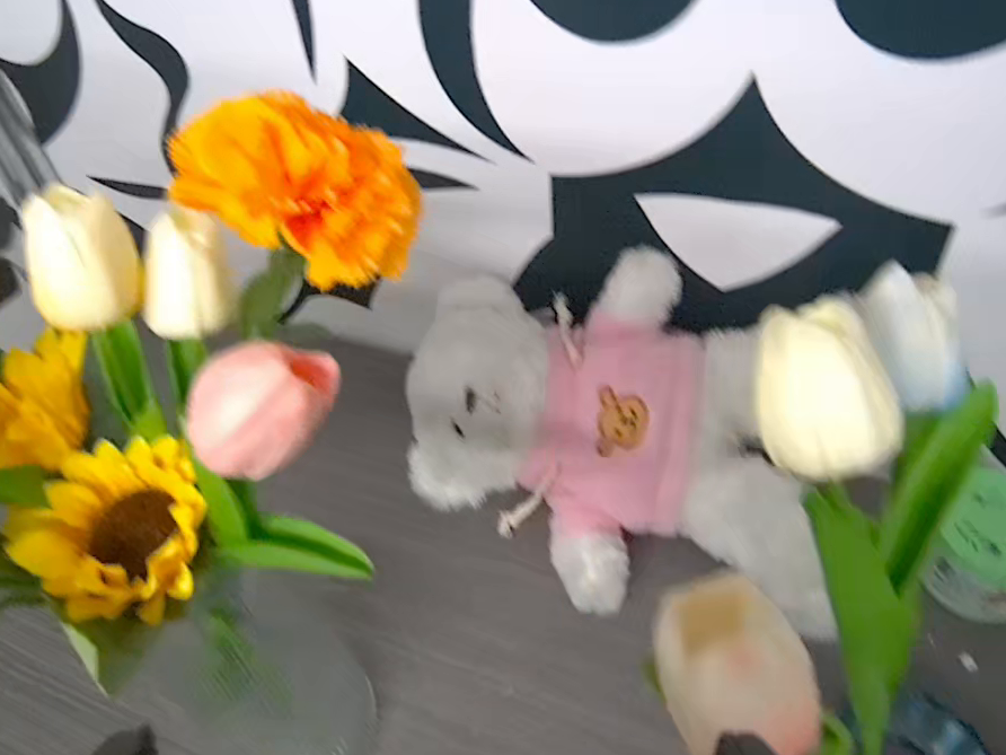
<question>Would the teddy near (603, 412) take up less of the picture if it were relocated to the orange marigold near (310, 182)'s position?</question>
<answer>no</answer>
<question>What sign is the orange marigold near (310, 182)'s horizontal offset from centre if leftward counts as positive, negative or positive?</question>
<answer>positive</answer>
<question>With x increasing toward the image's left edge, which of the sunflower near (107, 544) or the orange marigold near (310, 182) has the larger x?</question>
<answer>the sunflower</answer>
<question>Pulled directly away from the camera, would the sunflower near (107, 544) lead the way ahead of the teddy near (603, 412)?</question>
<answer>no</answer>
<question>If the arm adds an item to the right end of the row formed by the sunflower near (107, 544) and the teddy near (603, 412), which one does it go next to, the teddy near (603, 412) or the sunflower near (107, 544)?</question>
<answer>the teddy</answer>
